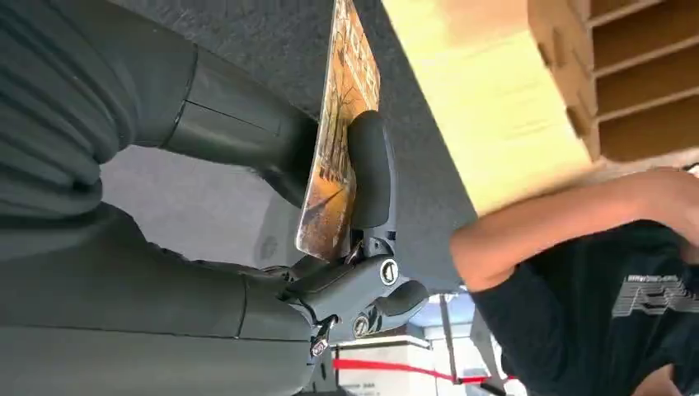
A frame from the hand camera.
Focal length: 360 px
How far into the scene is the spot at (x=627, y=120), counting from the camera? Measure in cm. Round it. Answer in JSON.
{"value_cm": 22}
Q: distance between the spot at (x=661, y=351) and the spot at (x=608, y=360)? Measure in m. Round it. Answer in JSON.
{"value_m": 0.11}
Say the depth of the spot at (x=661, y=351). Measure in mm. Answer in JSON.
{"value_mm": 670}
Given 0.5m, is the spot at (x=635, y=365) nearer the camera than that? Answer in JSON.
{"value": false}
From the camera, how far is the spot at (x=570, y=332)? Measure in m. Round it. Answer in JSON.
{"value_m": 0.67}
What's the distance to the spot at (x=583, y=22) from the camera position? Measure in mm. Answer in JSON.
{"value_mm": 175}
